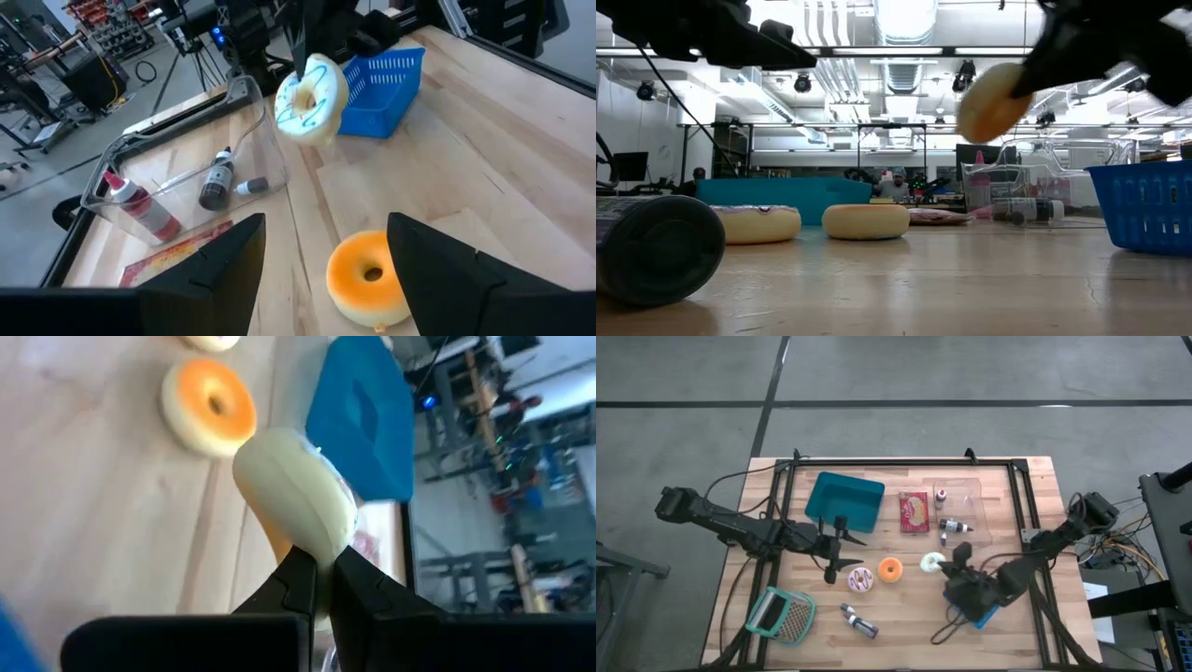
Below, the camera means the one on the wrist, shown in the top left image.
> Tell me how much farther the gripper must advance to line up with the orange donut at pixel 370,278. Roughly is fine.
About 5 inches
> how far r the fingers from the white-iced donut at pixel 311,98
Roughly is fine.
About 8 inches
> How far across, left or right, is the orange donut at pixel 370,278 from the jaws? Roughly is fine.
2 inches right
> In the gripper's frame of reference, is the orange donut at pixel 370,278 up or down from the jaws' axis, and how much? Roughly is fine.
5 inches down
